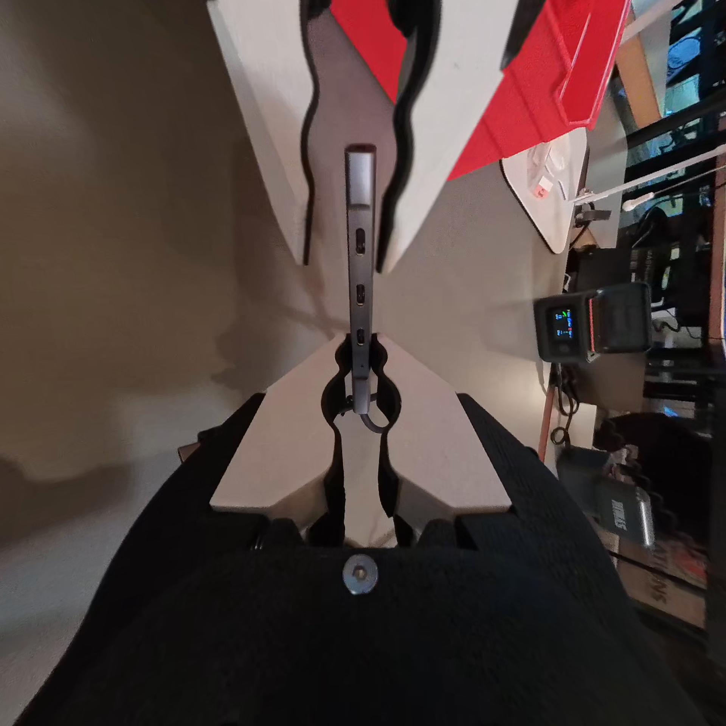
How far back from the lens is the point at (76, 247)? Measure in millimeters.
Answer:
122 millimeters from the camera.
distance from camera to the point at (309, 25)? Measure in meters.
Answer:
Somewhere near 0.182 meters.
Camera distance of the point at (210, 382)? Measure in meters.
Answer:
The point at (210, 382) sits about 0.151 meters away.
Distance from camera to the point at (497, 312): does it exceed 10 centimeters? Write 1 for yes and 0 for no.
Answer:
1
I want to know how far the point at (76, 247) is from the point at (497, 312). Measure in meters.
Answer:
Roughly 0.312 meters in a straight line.
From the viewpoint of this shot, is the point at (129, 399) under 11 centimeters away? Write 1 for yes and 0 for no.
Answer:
0
